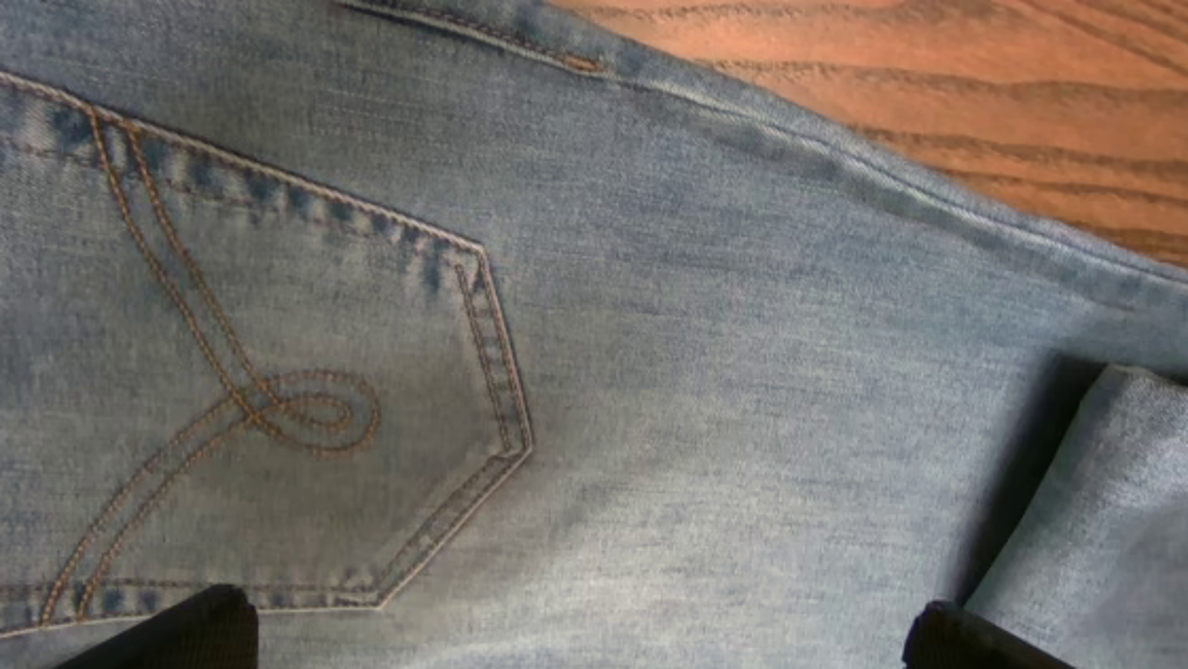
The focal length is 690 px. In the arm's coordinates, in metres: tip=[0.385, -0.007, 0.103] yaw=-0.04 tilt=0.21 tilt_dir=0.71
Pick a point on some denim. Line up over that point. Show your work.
Denim: at (445, 329)
Going straight down, the gripper lands at: (526, 380)
Error right in the picture: about -0.022 m
Error up in the picture: about 0.016 m
Picture right, in the arm's axes = (cos(yaw), sin(yaw)) = (cos(-0.04), sin(-0.04)) = (0.999, -0.040)
Picture up, in the arm's axes = (-sin(yaw), cos(yaw)) = (0.040, 0.999)
Move = error right * picture right + error up * picture up = -0.022 * (0.999, -0.040) + 0.016 * (0.040, 0.999) = (-0.021, 0.017) m
New position = tip + move = (0.385, -0.007) + (-0.021, 0.017) = (0.364, 0.010) m
Distance to move = sqrt((-0.021)^2 + 0.017^2) = 0.027 m
Lined up before moving (within 0.02 m)? 0.027 >= 0.02, so no
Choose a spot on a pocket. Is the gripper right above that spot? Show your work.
Pocket: at (219, 409)
Going straight down, the gripper lands at: (526, 380)
Error right in the picture: about -0.085 m
Error up in the picture: about -0.006 m
Picture right, in the arm's axes = (cos(yaw), sin(yaw)) = (cos(-0.04), sin(-0.04)) = (0.999, -0.040)
Picture up, in the arm's axes = (-sin(yaw), cos(yaw)) = (0.040, 0.999)
Move = error right * picture right + error up * picture up = -0.085 * (0.999, -0.040) + (-0.006) * (0.040, 0.999) = (-0.085, -0.003) m
New position = tip + move = (0.385, -0.007) + (-0.085, -0.003) = (0.300, -0.010) m
Distance to move = sqrt((-0.085)^2 + (-0.003)^2) = 0.085 m
Lined up (within 0.02 m)? 0.085 >= 0.02, so no
